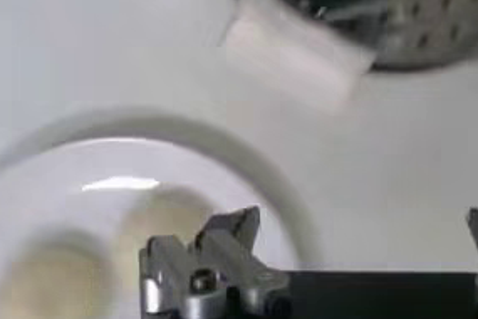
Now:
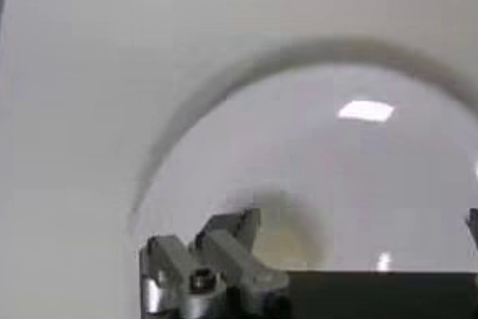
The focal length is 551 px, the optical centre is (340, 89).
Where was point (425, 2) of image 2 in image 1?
[296, 107]
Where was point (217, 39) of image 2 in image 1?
[102, 75]
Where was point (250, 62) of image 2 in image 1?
[124, 105]
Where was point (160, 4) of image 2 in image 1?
[64, 26]
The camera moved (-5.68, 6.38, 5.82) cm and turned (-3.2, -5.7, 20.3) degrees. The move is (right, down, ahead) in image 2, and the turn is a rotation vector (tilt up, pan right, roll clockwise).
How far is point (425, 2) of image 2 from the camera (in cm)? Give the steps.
In image 1: (296, 107)
Lens distortion: small
With the camera's turn undone = (296, 107) rotated by (3.2, 5.7, -20.3) degrees = (353, 81)
Disparity in y = 81 - 2 = 79 px
Pixels from centre = 81 - 89 = -8 px
Depth = (focal length · move down - pixels from centre · move ahead) / disparity = (551 · 6.38 - (-8) · 5.82) / 79 = (3515.38 - (-46.56)) / 79 = 3561.94 / 79 = 45.1 cm
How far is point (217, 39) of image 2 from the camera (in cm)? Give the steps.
In image 1: (102, 75)
Lens distortion: small
With the camera's turn undone = (102, 75) rotated by (3.2, 5.7, -20.3) degrees = (168, 117)
Disparity in y = 117 - 39 = 78 px
Pixels from centre = 117 - 89 = 28 px
Depth = (focal length · move down - pixels from centre · move ahead) / disparity = (551 · 6.38 - 28 · 5.82) / 78 = (3515.38 - 162.96) / 78 = 3352.42 / 78 = 43.0 cm
